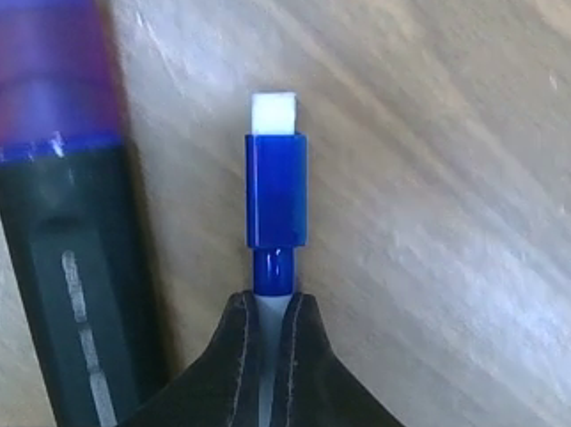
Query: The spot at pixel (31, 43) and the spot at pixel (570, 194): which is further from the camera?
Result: spot at pixel (570, 194)
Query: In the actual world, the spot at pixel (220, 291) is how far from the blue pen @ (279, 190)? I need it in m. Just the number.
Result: 0.030
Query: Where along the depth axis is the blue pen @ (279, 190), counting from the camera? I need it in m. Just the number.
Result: 0.137
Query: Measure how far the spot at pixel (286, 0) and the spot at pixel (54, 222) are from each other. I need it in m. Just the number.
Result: 0.066
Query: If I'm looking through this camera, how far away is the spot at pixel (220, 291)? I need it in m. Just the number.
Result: 0.154
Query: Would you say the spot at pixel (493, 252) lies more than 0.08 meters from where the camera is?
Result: yes
